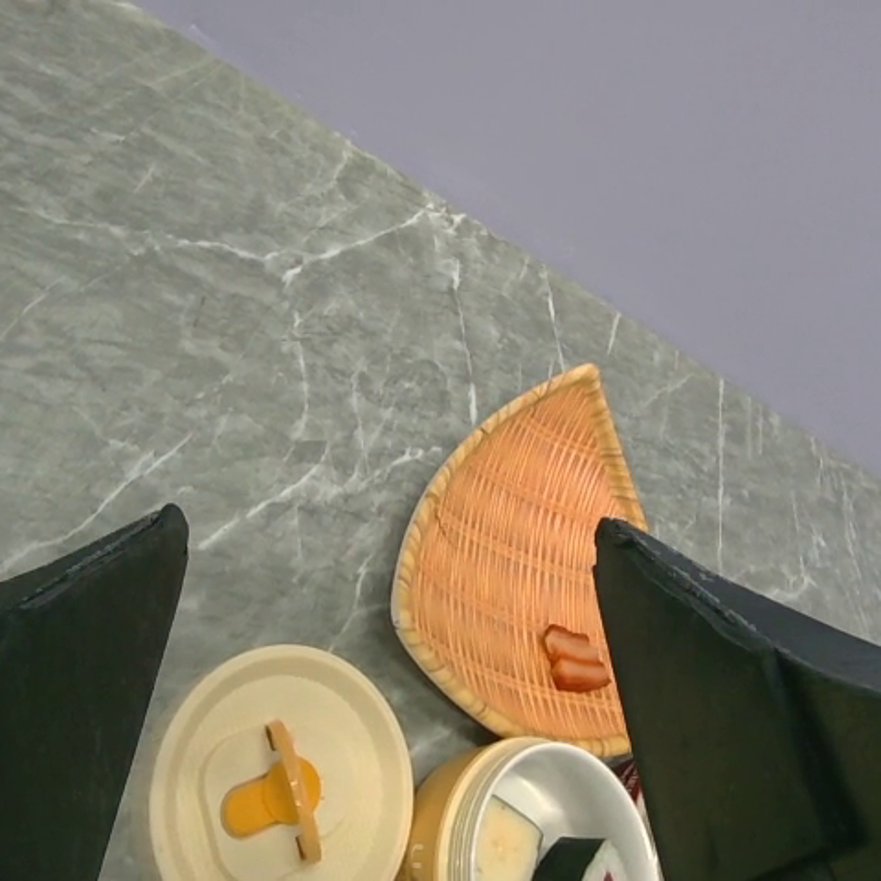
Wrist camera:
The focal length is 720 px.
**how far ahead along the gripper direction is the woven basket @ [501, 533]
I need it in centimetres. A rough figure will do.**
15cm

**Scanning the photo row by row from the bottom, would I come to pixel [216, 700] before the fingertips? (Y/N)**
Y

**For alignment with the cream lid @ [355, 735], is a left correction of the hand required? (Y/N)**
Y

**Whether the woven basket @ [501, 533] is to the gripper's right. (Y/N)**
Y

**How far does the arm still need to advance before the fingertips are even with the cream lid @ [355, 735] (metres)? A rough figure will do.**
0.02m

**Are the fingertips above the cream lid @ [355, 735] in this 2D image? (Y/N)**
Y

